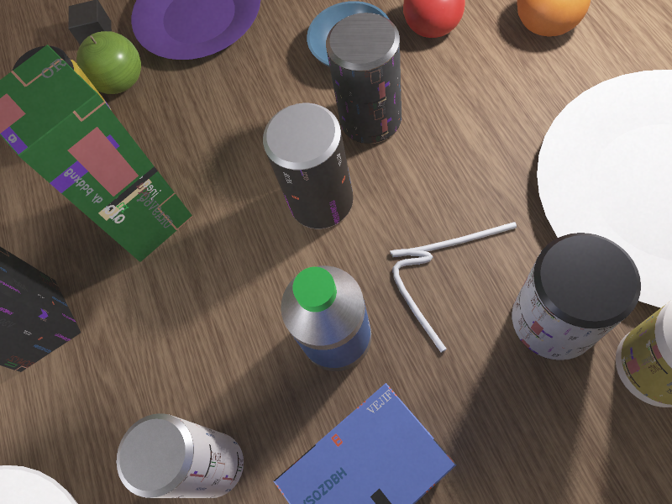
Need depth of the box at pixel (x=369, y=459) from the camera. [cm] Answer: 33.7
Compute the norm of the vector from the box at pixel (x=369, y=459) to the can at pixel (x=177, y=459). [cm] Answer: 13.0
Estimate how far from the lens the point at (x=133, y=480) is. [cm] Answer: 37.7
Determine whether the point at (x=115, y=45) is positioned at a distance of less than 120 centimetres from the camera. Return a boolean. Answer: true
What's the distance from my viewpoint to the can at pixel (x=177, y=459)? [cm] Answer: 37.8
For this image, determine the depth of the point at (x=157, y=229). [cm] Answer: 57.5
